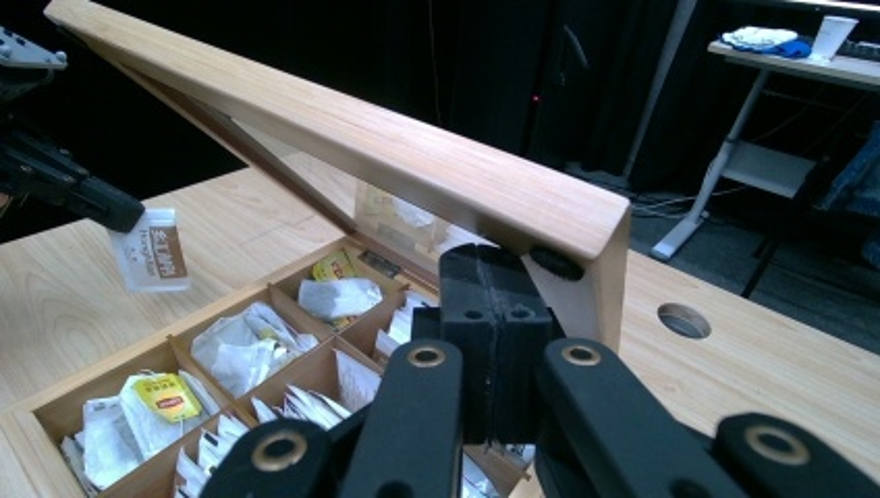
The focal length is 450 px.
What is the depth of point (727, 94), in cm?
194.3
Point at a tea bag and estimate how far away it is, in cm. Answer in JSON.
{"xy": [152, 250], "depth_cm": 33.9}
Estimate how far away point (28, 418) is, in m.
0.220
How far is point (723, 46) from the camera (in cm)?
145.8
